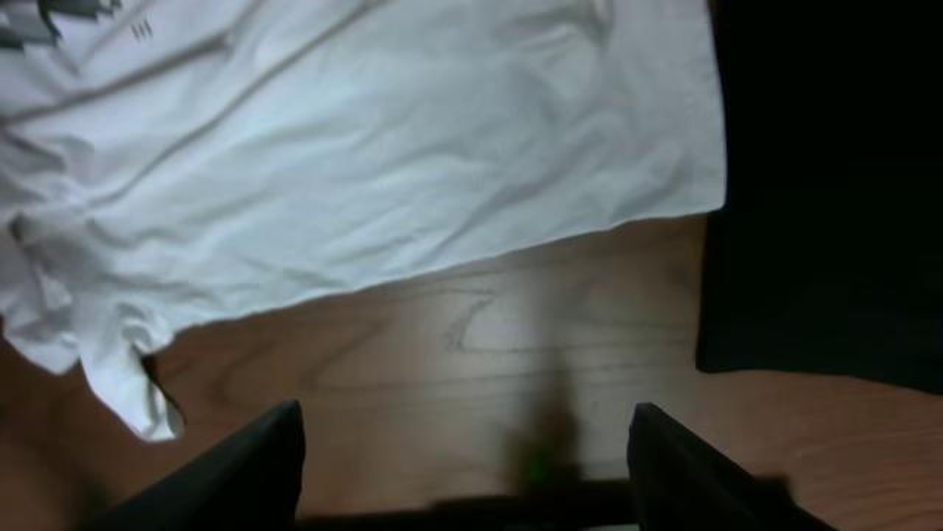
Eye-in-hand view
<question>What about the white cloth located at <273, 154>, within 50 cm of the jaw tips? True or false?</question>
<answer>true</answer>
<question>Tell me how far the end effector's fingertips are from the black garment located at <822, 303>. (in cm) Just the number.</question>
<answer>31.7</answer>
